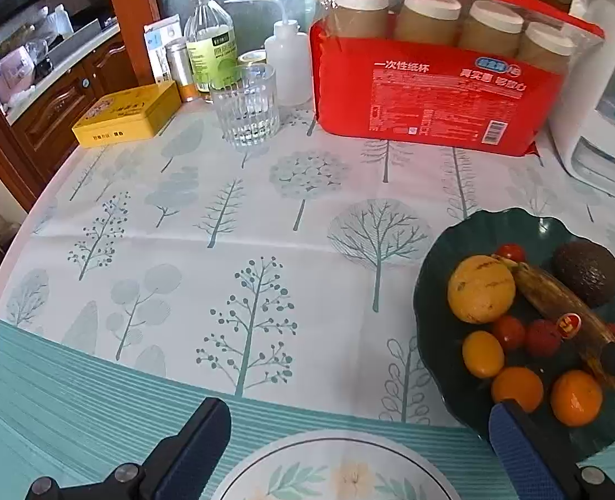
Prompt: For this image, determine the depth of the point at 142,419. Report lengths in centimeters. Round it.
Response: About 24 cm from the camera.

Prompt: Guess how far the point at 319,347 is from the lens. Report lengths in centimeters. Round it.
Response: 26 cm.

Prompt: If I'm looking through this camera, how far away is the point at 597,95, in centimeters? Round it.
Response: Its depth is about 26 cm.

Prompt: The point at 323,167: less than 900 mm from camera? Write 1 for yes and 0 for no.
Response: 1

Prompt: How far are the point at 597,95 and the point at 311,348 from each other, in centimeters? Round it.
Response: Roughly 42 cm.

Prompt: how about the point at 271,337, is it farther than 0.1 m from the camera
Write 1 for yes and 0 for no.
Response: 1

